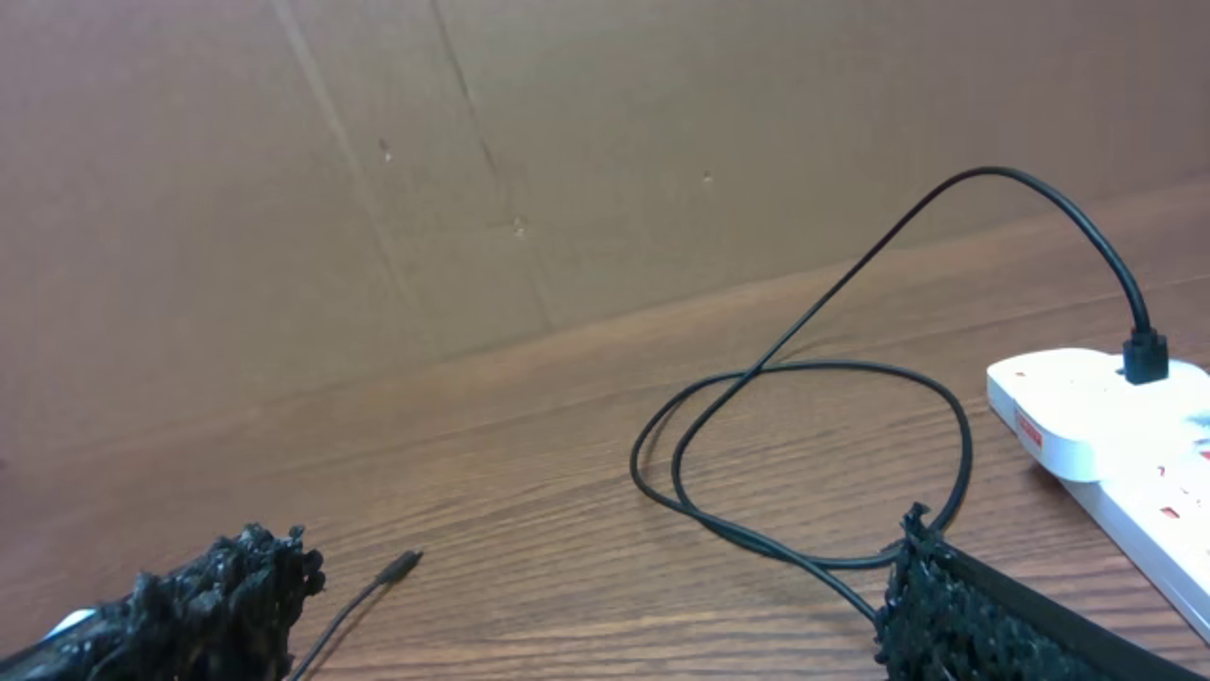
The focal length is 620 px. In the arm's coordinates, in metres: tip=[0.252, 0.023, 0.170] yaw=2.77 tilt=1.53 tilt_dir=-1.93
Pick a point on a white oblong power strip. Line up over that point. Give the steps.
White oblong power strip: pixel (1108, 426)
Going straight down, the gripper lands: below the picture
Error right in the picture ≈ 0.182 m
Error up in the picture ≈ 0.143 m
Picture right, in the arm's axes = (cos(yaw), sin(yaw)) = (cos(2.77), sin(2.77)) = (-0.932, 0.363)
Picture up, in the arm's axes = (-sin(yaw), cos(yaw)) = (-0.363, -0.932)
Move = error right × picture right + error up × picture up = 0.182 × (-0.932, 0.363) + 0.143 × (-0.363, -0.932) = (-0.222, -0.067) m
New position = tip + move = (0.252, 0.023) + (-0.222, -0.067) = (0.030, -0.044) m
Distance to move = √((-0.222)² + (-0.067)²) = 0.232 m
Lined up to begin with (within 0.02 m)? 0.232 ≥ 0.02, so no
